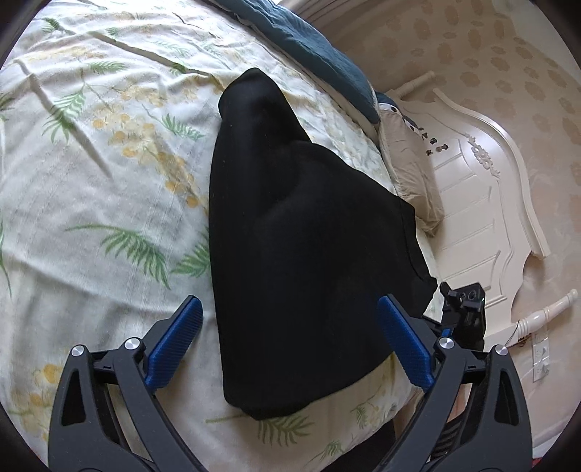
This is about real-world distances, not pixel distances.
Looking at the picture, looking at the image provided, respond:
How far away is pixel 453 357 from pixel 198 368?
11.4 cm

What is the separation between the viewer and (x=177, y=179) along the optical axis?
0.407ft

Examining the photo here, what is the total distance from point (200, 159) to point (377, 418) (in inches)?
12.34

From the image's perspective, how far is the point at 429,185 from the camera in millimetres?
734

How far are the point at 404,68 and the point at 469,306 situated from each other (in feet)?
5.217

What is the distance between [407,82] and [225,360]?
1729 mm

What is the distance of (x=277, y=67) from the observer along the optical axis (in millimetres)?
397

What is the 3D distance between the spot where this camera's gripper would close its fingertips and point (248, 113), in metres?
0.134

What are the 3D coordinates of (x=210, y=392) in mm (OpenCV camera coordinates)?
(-42, 82, 90)

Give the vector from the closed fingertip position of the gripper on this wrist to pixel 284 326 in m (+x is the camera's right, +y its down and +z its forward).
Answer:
(-0.003, 0.017, -0.011)

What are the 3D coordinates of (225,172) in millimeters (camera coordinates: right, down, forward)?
(-41, -40, 135)

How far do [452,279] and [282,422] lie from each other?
2.986 feet

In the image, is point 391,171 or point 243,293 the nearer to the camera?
point 243,293

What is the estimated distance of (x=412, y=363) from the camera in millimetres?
70

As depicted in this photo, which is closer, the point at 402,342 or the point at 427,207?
the point at 402,342

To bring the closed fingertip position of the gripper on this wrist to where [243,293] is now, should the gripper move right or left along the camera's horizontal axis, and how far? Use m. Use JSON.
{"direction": "left", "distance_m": 0.024}

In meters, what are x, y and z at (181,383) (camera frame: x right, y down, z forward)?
(-0.053, 0.072, 0.081)

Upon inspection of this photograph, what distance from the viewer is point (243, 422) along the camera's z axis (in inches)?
3.66

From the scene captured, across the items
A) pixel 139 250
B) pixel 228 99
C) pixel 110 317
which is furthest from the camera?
pixel 228 99

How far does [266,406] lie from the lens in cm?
9.3

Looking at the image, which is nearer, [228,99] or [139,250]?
[139,250]

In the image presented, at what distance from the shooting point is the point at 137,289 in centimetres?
8.4

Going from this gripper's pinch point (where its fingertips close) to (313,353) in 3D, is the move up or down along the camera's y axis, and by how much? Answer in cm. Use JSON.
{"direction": "down", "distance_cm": 3.9}

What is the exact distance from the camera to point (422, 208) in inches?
26.62

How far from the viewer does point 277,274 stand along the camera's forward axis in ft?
0.418

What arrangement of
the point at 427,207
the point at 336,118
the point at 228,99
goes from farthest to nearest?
the point at 427,207 > the point at 336,118 > the point at 228,99

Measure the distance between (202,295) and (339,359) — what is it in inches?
3.93
